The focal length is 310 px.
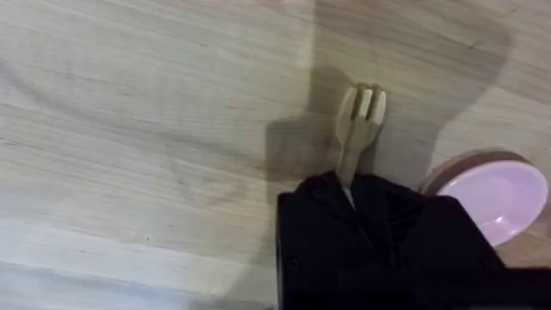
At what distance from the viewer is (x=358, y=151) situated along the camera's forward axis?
0.201 m

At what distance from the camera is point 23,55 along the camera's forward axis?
16.0 cm

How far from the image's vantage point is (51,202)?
0.211 metres

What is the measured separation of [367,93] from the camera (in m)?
0.173

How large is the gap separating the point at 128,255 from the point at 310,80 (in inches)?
7.40

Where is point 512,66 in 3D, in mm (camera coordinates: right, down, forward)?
(131, -50, 172)

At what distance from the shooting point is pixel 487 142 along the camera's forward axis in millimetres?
197

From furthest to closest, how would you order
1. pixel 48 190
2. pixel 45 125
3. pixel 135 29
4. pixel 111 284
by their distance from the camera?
pixel 111 284 → pixel 48 190 → pixel 45 125 → pixel 135 29

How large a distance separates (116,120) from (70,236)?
0.353 ft

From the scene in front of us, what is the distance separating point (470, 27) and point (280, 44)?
0.098m

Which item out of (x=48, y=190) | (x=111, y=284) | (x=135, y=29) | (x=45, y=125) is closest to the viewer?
(x=135, y=29)

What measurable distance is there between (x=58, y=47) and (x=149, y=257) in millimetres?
156

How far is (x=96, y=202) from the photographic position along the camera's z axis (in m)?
0.212

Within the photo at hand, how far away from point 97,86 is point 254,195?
0.372ft

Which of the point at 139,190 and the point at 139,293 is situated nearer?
the point at 139,190

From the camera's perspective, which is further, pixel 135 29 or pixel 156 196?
pixel 156 196

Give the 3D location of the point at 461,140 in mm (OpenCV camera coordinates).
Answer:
(117, -11, 196)

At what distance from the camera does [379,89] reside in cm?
17.6

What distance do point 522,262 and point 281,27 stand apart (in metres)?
0.273

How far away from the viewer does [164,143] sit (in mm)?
190

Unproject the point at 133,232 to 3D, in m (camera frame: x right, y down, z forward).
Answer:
(-0.101, 0.054, 0.227)

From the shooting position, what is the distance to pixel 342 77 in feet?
0.565

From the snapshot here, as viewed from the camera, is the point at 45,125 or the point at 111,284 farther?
the point at 111,284
